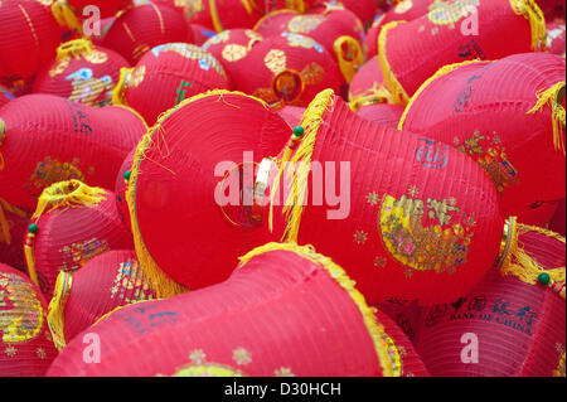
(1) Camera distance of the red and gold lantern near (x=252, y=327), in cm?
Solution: About 96.5 cm
